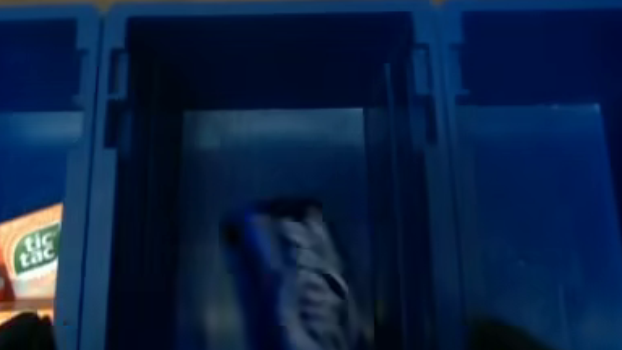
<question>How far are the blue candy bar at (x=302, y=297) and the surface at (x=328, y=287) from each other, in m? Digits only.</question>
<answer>0.009</answer>
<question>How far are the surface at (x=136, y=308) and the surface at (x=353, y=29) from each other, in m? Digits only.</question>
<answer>0.110</answer>
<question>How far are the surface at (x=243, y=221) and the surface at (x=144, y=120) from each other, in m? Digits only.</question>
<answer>0.048</answer>
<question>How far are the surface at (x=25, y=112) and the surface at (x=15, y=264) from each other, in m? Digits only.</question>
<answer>0.067</answer>
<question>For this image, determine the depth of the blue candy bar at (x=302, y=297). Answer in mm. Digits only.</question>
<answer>175</answer>
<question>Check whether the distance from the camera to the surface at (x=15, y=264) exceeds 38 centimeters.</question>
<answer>no</answer>
